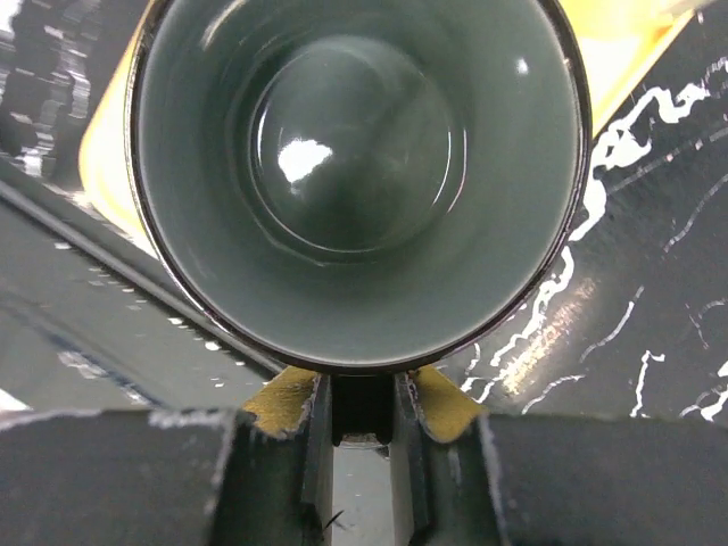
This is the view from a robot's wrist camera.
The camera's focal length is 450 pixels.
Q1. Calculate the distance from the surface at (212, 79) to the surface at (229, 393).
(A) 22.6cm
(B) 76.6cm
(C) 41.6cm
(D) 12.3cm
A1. A

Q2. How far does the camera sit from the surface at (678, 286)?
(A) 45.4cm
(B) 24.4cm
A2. B

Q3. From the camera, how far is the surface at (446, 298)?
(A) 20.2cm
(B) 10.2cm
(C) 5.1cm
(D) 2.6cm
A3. B

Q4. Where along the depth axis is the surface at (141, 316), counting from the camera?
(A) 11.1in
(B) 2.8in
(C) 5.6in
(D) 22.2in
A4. A

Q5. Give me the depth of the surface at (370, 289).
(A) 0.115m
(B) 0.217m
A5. A

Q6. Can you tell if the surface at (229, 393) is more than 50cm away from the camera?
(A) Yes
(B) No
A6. B

